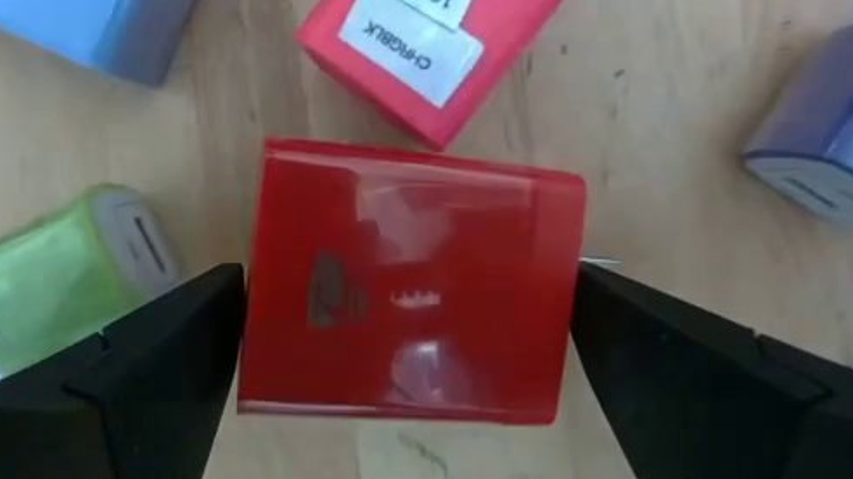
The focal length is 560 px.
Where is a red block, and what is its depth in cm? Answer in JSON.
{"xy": [402, 286], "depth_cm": 8.6}
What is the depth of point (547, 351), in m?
0.088
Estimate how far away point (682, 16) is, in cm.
10.9
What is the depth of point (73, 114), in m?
0.117
